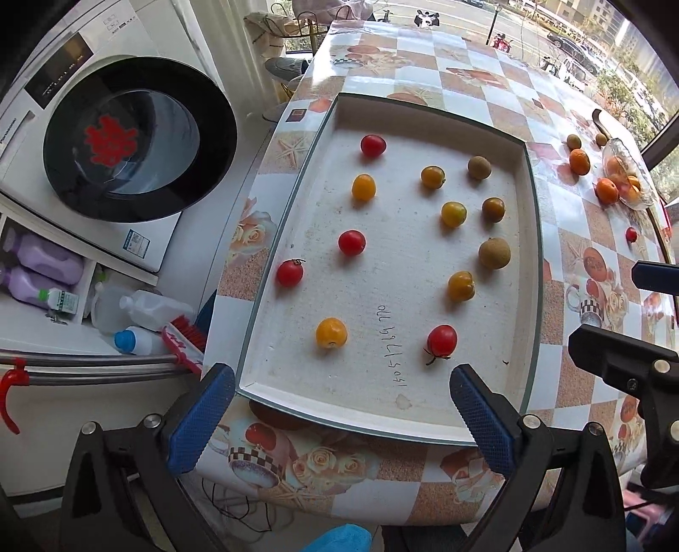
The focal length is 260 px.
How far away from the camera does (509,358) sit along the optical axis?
184mm

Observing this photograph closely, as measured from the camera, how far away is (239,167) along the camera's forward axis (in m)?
0.906

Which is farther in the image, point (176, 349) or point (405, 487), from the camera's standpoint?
point (176, 349)

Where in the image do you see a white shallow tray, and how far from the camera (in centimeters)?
[339,410], 17.9 centimeters

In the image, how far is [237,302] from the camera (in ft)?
0.689

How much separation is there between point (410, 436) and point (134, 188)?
0.803 m

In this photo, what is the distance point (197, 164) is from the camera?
0.498 metres

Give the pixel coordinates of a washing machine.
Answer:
(127, 140)

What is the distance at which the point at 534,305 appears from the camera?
168 mm

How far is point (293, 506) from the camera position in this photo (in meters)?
0.164

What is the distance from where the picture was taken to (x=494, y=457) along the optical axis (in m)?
0.063

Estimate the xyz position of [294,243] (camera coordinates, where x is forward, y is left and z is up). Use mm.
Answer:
(214, 40, 39)

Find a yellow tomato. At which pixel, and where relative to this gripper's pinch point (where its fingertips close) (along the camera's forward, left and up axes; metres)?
[331, 332], offset (0.047, 0.007, 0.006)

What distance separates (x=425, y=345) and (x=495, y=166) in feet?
0.680

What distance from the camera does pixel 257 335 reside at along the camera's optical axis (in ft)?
0.604

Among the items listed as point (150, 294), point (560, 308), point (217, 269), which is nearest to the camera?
point (560, 308)

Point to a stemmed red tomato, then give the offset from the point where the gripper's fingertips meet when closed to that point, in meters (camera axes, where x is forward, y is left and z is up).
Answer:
(441, 340), offset (0.044, -0.071, -0.001)

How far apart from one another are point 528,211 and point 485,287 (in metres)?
0.091

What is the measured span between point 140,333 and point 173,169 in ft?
1.484

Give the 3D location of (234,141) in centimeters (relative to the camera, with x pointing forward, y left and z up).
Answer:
(46.5, 23.2, 32.1)

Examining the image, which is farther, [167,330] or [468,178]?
[167,330]
